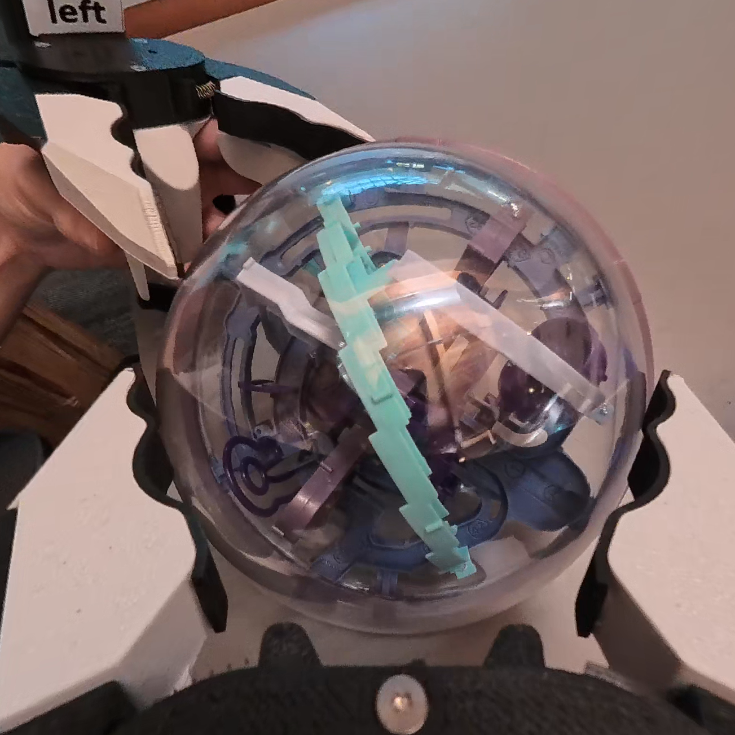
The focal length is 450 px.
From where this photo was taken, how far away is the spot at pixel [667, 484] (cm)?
7.8 cm from the camera.

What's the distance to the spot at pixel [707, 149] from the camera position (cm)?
That's 29.5 cm.

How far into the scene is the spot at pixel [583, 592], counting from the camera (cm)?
Looks like 7.5 cm.

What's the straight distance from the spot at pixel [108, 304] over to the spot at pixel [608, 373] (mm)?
About 1434 mm apart.

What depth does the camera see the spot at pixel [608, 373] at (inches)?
It's roughly 4.3 in from the lens.

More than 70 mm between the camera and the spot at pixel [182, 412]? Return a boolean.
true

